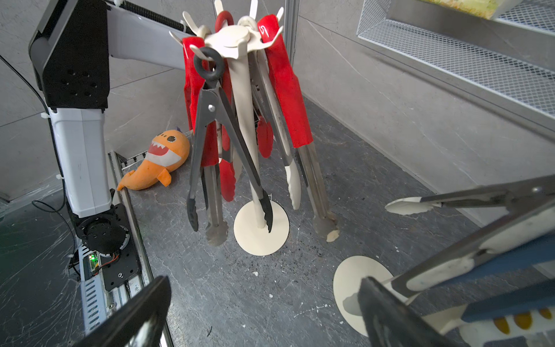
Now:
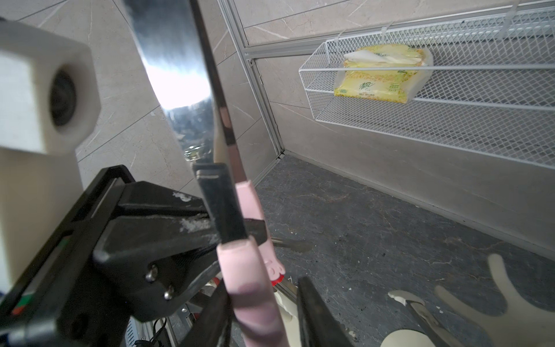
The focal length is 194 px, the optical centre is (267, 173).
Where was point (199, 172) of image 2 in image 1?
moved
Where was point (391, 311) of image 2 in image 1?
[357, 241]
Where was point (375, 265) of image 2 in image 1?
[353, 205]
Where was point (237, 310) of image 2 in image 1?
moved
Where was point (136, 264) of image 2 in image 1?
moved
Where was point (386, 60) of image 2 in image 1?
out of view
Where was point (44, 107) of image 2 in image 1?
out of view
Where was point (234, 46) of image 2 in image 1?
out of view
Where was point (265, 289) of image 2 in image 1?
moved
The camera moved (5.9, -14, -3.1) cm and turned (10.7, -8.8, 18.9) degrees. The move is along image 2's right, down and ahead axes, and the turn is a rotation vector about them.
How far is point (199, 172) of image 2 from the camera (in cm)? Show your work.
Same point in image 1: it moved, so can't triangulate
Depth by eye ≈ 5.5 cm
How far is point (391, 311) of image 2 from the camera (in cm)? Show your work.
Same point in image 1: (357, 241)
Lens distortion: small, but non-square pixels can throw off triangulation
Depth by eye ≈ 42.6 cm
